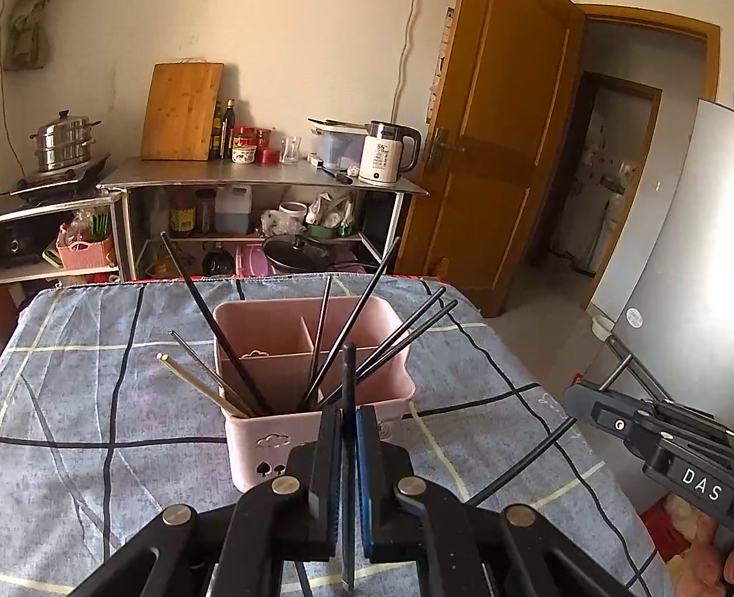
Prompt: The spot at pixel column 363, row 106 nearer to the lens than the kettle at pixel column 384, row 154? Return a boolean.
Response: false

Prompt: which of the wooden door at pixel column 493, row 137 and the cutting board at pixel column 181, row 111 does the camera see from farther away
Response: the wooden door

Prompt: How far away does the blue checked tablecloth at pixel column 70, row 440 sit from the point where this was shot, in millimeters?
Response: approx. 239 mm

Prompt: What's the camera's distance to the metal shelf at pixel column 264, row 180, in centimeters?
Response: approx. 111.3 cm

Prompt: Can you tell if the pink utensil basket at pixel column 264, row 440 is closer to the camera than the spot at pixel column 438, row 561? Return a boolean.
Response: false

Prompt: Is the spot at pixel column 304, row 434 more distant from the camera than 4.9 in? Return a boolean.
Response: true

